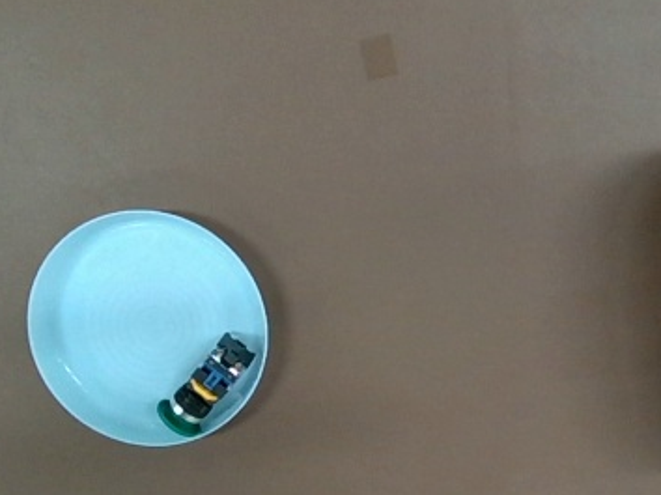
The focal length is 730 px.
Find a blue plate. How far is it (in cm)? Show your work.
Position in the image: (140, 290)
Endpoints: (28, 328), (266, 328)
Span in pixels = 266 - 28 = 238 px
Physical span: about 18.3 cm
Depth = focal length * physical span / span in pixels = 730 * 18.3 / 238 = 56.1 cm
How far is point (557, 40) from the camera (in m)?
0.528
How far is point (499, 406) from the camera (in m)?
0.576
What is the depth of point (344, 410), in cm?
58.0
